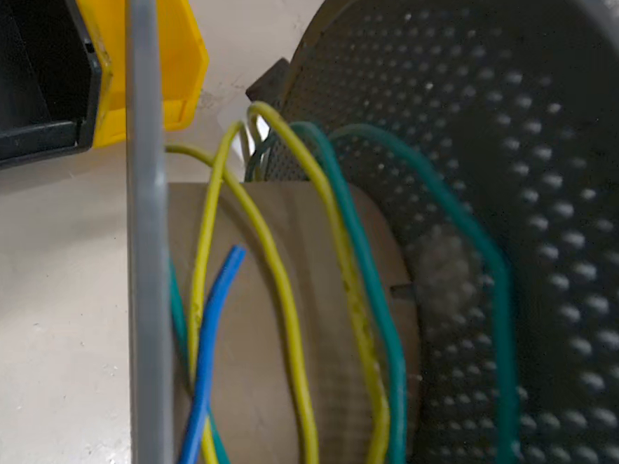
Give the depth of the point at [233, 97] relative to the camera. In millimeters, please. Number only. 573
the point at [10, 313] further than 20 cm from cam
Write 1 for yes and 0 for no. 1
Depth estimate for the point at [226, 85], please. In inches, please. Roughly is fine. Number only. 22
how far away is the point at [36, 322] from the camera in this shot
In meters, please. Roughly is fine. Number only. 0.32
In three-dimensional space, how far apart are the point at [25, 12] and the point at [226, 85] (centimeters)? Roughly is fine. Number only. 26
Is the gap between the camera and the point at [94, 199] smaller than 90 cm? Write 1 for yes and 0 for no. 1
